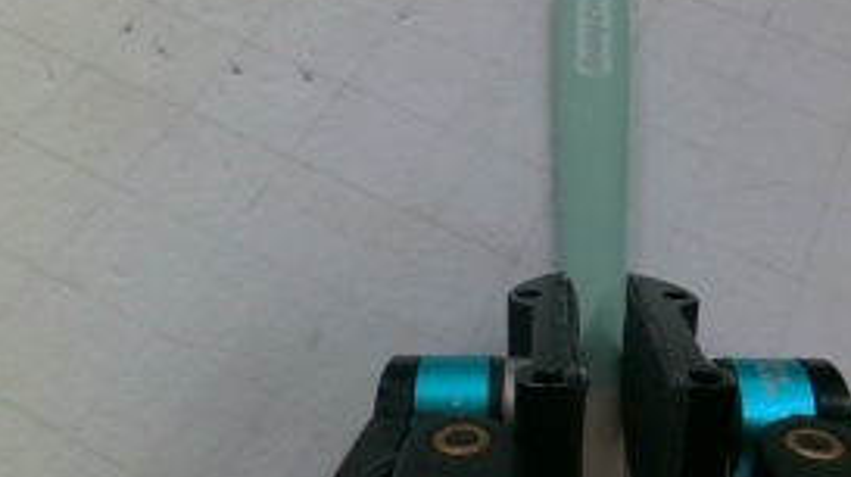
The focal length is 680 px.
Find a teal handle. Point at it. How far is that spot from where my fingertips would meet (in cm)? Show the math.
Where the fingertips would meet: pixel (587, 347), depth ≈ 11.4 cm
Teal handle: pixel (590, 4), depth ≈ 14.4 cm
Forward = object depth - fingertip depth = 14.4 - 11.4 = 3.0 cm
Right of the fingertips ≈ 0.3 cm
Down from the fingertips ≈ -7.1 cm
Total distance = sqrt(forward^2 + right^2 + down^2) = sqrt(3.0^2 + 0.3^2 + (-7.1)^2) = 7.7 cm
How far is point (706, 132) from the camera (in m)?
0.137
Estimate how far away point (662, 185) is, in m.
0.131
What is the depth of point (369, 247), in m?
0.121
